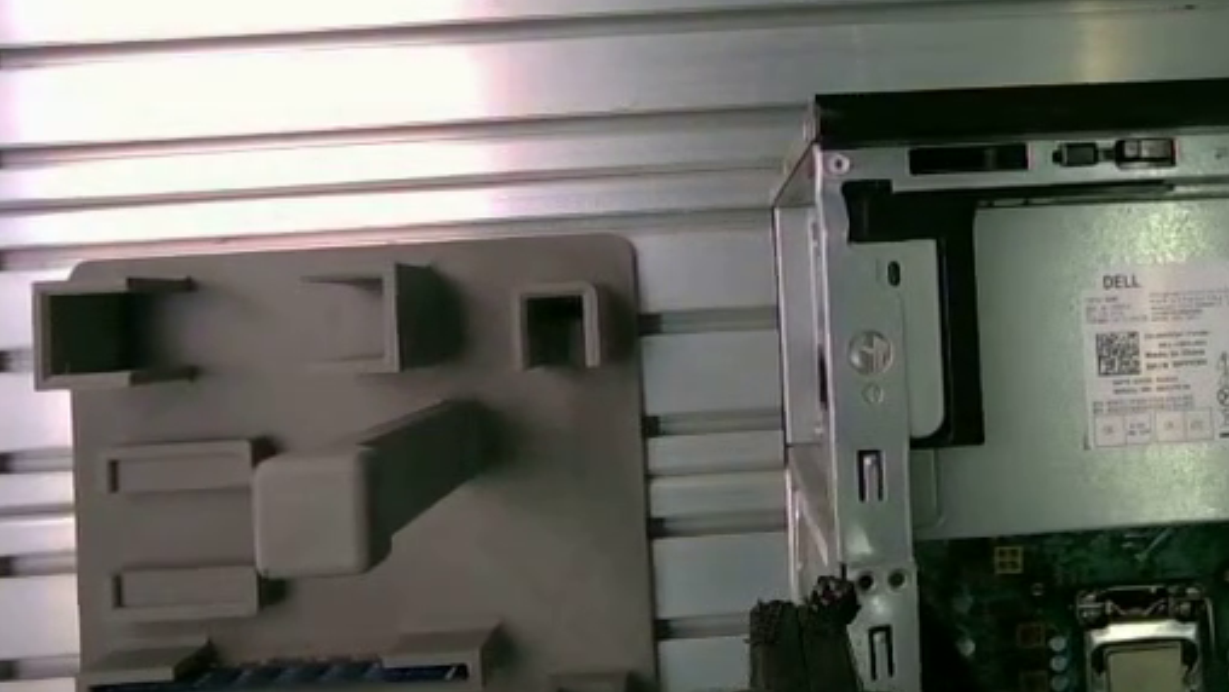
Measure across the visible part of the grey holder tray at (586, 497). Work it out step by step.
Physical size: about 21.9 cm
Opposite edges: (76, 537), (645, 496)
Apparent size = sqrt((645 - 76)^2 + (537 - 496)^2) = 570 px
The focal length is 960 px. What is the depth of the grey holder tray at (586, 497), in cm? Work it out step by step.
Distance = focal length * physical size / apparent size = 960 * 21.9 / 570 = 36.9 cm
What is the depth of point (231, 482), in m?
0.356
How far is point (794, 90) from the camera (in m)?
0.381
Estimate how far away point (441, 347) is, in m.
0.370
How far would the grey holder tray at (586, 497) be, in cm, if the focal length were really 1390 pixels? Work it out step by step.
Distance = focal length * physical size / apparent size = 1390 * 21.9 / 570 = 53.4 cm
